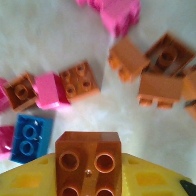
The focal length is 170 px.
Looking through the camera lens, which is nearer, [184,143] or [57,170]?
[57,170]

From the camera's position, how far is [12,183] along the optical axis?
5.8 cm

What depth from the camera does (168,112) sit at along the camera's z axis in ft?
0.538

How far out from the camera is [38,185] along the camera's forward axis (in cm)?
6.6

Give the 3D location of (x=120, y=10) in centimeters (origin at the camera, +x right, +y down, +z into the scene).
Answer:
(1.9, -7.8, 15.0)

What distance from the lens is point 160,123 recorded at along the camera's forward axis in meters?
0.164

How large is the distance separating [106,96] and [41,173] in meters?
0.117

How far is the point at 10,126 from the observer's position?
18.2cm

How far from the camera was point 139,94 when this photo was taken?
0.457 feet

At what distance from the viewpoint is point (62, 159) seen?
7.2cm

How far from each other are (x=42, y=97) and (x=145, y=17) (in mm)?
133

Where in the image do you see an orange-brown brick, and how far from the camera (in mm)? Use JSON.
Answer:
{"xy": [88, 151], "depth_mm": 70}

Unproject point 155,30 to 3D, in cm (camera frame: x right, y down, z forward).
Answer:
(5.8, -6.9, 17.4)

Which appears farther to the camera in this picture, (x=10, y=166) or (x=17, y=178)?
(x=10, y=166)

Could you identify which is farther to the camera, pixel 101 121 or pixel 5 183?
pixel 101 121

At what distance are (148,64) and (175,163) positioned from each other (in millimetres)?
94

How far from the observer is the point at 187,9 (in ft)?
0.562

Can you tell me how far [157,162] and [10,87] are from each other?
0.167m
